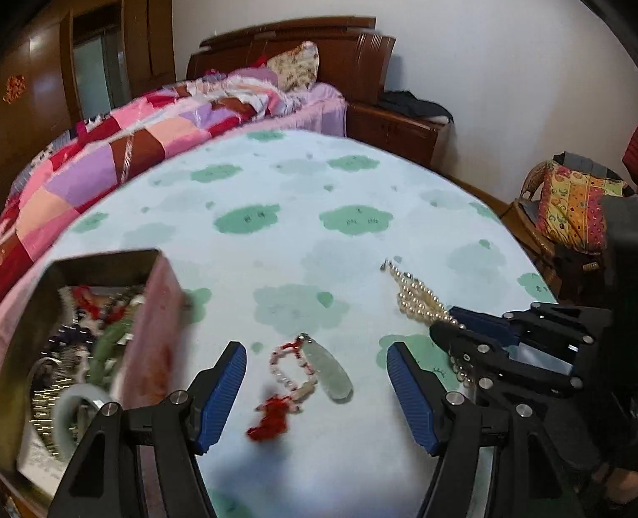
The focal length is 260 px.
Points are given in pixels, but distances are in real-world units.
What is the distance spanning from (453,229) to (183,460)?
0.272 metres

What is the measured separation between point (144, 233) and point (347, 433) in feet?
0.861

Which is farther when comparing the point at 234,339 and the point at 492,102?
the point at 492,102

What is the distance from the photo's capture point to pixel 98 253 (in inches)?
5.82

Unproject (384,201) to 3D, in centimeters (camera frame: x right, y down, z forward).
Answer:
(7.0, -6.3, 26.9)

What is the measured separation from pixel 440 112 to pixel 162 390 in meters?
1.598

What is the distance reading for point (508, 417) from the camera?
0.190 feet

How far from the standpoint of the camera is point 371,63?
114.0 centimetres

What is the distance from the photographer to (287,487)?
0.093 metres

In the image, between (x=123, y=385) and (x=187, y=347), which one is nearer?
(x=123, y=385)

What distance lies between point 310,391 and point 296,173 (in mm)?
251

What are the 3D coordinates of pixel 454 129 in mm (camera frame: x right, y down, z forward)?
(841, -825, 1304)

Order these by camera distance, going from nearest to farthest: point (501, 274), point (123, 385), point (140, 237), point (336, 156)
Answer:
1. point (123, 385)
2. point (501, 274)
3. point (140, 237)
4. point (336, 156)

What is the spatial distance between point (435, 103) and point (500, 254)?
1.473m

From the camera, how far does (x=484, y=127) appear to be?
1.170 m

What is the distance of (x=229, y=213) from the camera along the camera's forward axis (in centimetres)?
25.2

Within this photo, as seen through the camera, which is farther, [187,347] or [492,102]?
[492,102]

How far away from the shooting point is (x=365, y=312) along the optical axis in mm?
176

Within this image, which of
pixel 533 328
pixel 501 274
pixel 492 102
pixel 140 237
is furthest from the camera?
pixel 492 102

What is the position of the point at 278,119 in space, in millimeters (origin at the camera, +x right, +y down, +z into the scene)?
(-176, -624, 1019)

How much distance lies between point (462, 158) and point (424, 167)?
44.1 centimetres

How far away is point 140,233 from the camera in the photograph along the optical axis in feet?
0.753

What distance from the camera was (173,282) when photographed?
0.527ft
